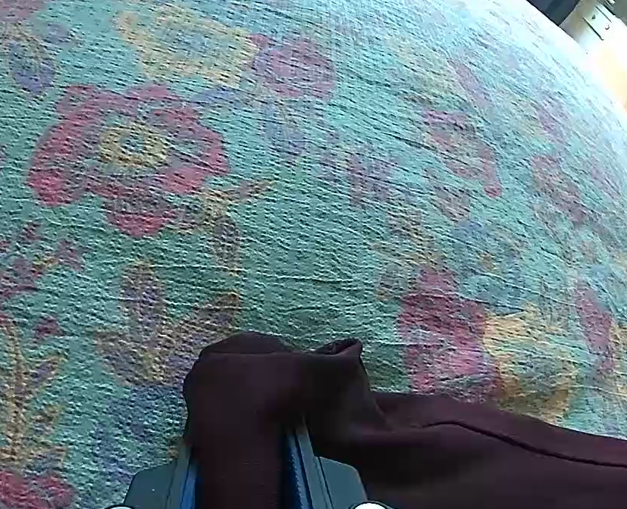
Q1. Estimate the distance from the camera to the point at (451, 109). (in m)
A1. 0.26 m.

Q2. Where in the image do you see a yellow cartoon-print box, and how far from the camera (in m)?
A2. I can't see the yellow cartoon-print box here.

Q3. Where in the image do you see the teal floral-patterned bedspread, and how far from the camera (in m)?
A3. (89, 146), 0.12 m

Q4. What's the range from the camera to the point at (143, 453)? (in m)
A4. 0.09 m.

